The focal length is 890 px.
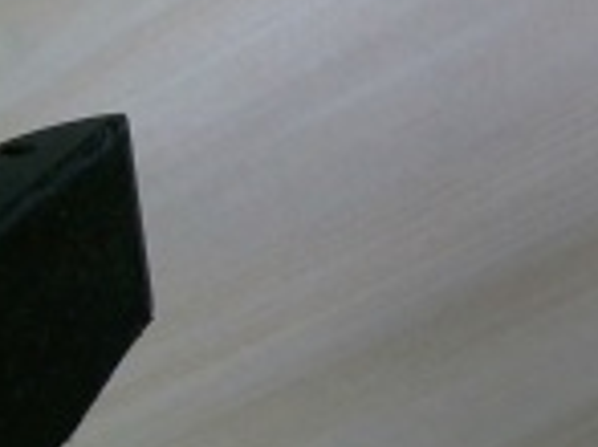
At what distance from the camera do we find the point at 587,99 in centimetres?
17.8

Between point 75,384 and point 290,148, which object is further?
point 290,148

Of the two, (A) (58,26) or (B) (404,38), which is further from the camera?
(A) (58,26)

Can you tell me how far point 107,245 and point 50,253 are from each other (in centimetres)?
1.1

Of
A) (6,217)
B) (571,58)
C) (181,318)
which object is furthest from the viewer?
(181,318)

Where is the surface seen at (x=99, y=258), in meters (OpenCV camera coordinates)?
(-0.019, 0.003, 0.094)

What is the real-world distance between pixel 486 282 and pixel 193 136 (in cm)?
7.2

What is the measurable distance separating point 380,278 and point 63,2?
0.099m

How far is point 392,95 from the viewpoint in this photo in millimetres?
191

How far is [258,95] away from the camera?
0.659 ft

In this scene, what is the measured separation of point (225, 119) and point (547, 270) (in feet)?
0.255

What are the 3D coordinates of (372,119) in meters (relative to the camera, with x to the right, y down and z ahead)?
(0.016, -0.022, 0.192)

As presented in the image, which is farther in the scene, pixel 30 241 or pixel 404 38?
pixel 404 38

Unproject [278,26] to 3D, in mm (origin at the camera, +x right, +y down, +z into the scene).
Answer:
(-4, -44, 201)

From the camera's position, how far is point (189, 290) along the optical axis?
0.201 metres

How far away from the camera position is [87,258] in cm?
9.2

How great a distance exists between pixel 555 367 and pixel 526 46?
0.068 metres

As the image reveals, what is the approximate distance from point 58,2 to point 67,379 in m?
0.148

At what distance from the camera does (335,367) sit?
189 millimetres

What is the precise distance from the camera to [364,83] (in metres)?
0.194

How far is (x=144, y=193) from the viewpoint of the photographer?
0.206m

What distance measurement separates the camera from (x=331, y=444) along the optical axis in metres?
0.188

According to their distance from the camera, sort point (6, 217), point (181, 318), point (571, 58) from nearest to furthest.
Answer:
point (6, 217) < point (571, 58) < point (181, 318)
